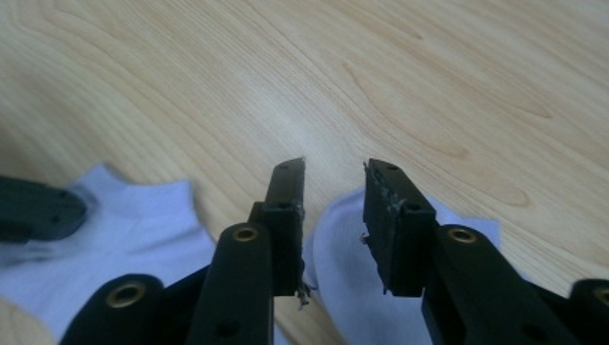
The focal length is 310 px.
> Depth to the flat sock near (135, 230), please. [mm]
I'd estimate 161 mm.
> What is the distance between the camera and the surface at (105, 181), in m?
About 0.169 m from the camera.
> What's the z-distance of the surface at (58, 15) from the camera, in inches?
About 9.0 in.
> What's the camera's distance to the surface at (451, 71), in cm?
Looks like 21.3 cm.
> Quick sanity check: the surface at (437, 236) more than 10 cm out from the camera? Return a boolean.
false
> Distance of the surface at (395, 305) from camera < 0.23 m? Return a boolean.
true
